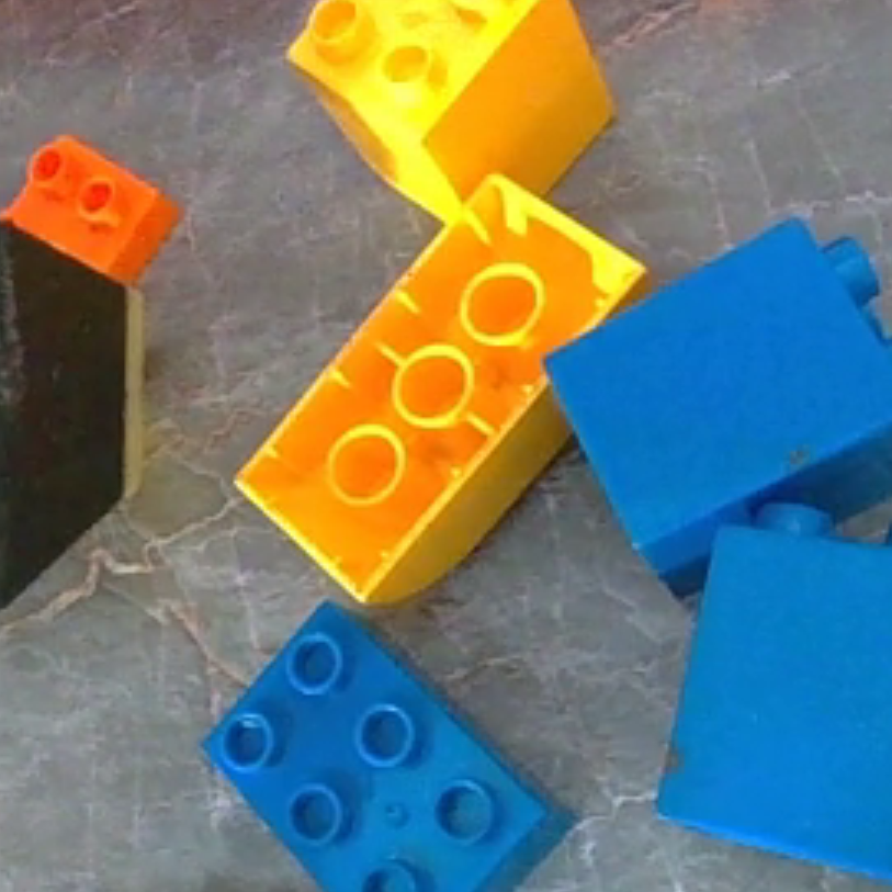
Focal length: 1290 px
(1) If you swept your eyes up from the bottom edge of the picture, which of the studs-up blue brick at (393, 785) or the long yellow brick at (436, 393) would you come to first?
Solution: The studs-up blue brick
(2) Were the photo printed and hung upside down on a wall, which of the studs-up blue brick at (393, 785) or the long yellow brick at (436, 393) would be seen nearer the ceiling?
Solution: The studs-up blue brick
